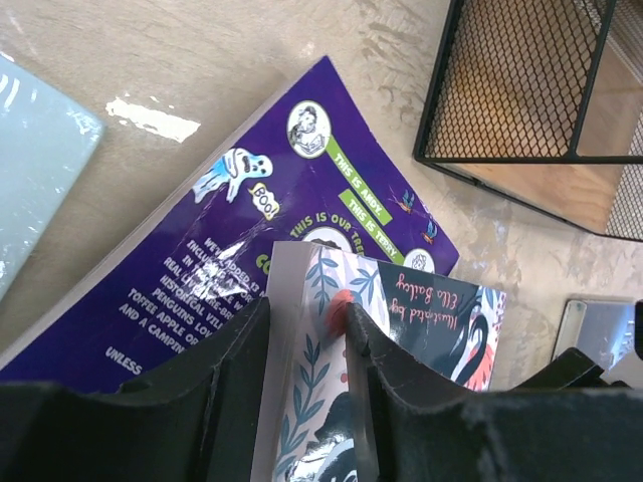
**To bring the purple book at 302,173 to the light blue book at 50,136, is the motion to the right or to the left in the image?
A: right B: left**
B

**Does 0.09 m of forward motion overshoot the purple book at 302,173, in terms of where the gripper's fingertips end up?
A: No B: Yes**
B

**Would 0.01 m of travel straight ahead put the fingertips short of the light blue book at 50,136?
A: Yes B: No**
A

